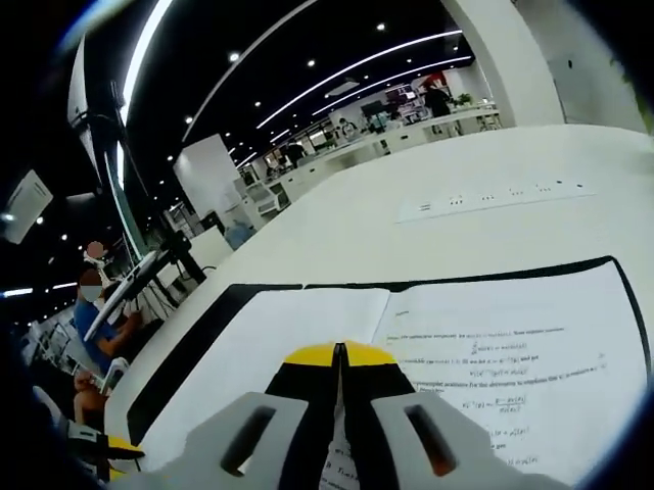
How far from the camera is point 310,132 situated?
521.4cm

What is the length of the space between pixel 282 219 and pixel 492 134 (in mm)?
714

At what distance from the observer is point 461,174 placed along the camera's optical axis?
0.310 metres

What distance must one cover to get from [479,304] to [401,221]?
0.174 meters

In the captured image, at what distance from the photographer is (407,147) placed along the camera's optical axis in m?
1.835

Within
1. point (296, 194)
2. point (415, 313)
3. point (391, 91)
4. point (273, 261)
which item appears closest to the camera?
point (415, 313)

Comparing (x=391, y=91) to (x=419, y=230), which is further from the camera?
(x=391, y=91)

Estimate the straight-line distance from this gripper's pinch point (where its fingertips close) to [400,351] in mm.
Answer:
37

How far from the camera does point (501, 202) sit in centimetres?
19.0

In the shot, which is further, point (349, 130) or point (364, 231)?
point (349, 130)

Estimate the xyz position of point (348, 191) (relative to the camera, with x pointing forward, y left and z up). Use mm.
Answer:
(517, -32, 145)

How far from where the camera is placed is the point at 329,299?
18.4 cm

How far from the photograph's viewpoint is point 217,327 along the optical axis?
0.788 feet

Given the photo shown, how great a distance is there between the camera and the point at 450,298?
120mm

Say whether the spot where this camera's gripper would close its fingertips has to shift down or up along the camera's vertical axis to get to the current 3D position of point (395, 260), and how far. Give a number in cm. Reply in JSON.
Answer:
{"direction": "up", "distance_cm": 5.2}

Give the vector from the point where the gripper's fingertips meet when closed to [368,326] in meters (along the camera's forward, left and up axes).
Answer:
(0.010, -0.017, 0.012)

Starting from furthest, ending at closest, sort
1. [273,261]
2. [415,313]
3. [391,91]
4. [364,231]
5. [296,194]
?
[391,91]
[296,194]
[273,261]
[364,231]
[415,313]

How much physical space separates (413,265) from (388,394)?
0.442 feet

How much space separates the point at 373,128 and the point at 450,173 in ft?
18.209

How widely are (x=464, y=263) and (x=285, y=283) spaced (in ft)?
0.658

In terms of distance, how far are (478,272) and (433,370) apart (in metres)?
0.086

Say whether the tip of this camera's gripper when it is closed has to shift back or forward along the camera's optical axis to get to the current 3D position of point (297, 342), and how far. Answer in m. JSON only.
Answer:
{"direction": "forward", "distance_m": 0.028}

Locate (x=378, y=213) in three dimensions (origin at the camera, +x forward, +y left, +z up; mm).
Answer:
(315, -63, 54)

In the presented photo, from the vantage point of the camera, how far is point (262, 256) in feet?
1.283

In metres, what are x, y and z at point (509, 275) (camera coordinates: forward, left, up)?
(0.116, -0.123, -0.018)

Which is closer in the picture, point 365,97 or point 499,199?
point 499,199

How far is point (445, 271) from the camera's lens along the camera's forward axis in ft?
0.509
